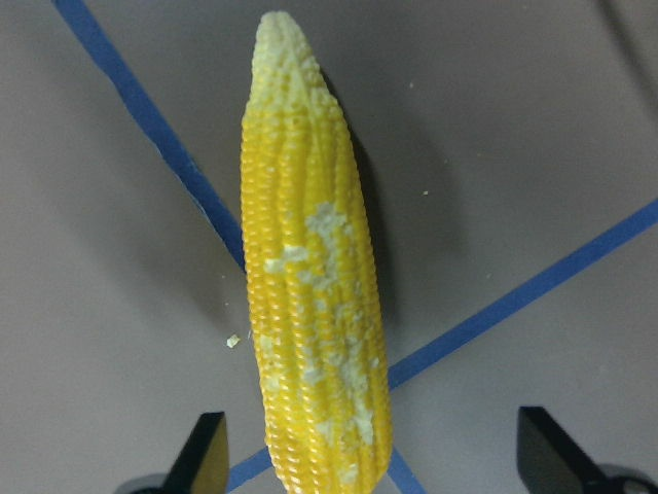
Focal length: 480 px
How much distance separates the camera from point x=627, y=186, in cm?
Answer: about 21 cm
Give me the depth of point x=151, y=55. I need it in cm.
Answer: about 19 cm
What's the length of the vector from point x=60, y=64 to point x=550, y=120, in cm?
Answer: about 20 cm
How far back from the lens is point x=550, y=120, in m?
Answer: about 0.20 m
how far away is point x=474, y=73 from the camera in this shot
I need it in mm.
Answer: about 198 mm
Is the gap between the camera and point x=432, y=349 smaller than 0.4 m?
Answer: yep
